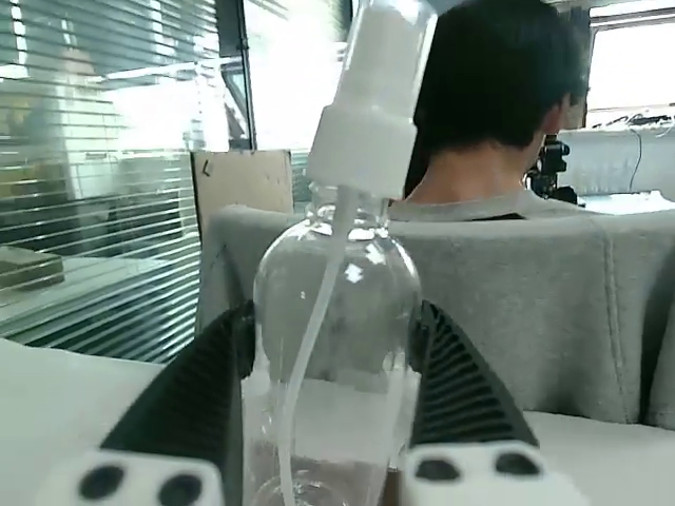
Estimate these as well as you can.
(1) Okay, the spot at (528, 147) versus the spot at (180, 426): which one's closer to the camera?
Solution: The spot at (180, 426)
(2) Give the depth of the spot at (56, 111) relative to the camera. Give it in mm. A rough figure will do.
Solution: Around 1105 millimeters
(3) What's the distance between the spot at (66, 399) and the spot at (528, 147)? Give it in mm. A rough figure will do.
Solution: Around 595 millimeters
